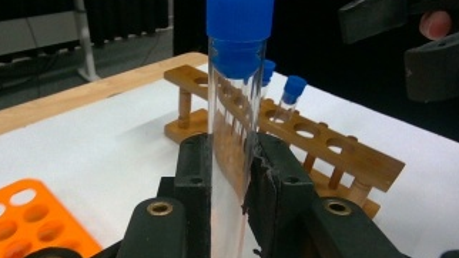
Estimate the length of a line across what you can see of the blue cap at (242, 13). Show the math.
Physical size ≈ 1.3 cm
Edge pixels: (207, 13), (271, 13)
Apparent size = 271 − 207 = 64 px
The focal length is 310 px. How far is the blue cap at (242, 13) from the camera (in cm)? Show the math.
Distance from the camera = focal length × physical size / apparent size = 310 × 1.3 / 64 = 6.3 cm
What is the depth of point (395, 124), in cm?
44.1
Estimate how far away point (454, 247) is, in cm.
27.9
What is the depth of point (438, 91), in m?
0.13
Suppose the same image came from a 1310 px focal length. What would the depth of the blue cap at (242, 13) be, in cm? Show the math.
Distance from the camera = focal length × physical size / apparent size = 1310 × 1.3 / 64 = 26.6 cm
